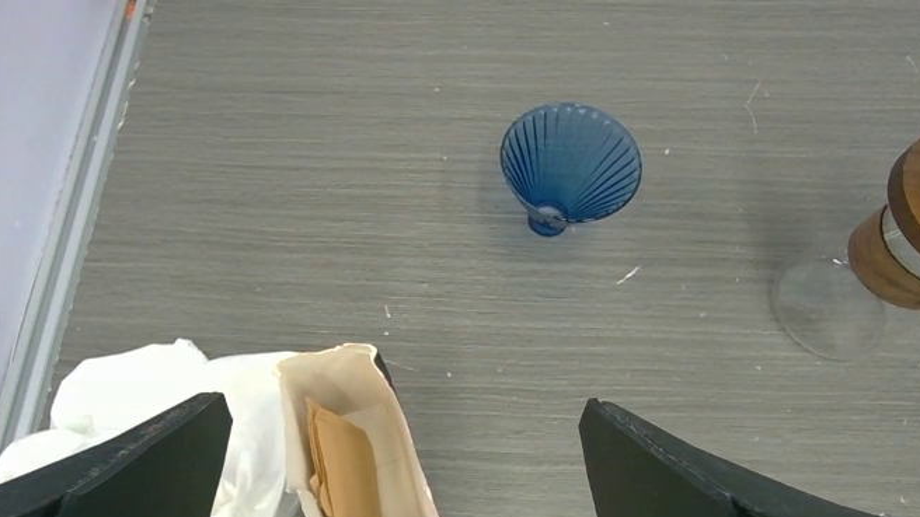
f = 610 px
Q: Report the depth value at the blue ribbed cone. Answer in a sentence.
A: Seen from the camera, the blue ribbed cone lies at a depth of 43.6 cm.
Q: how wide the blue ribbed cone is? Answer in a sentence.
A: A gripper closing on the blue ribbed cone needs an opening of about 8.6 cm.
